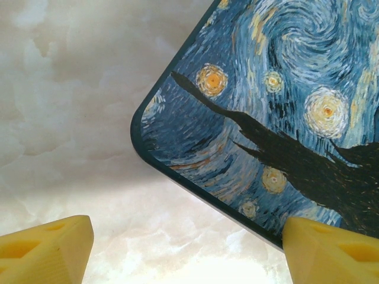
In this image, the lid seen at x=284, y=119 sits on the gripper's right.
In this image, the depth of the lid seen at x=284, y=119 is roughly 14.7 centimeters.
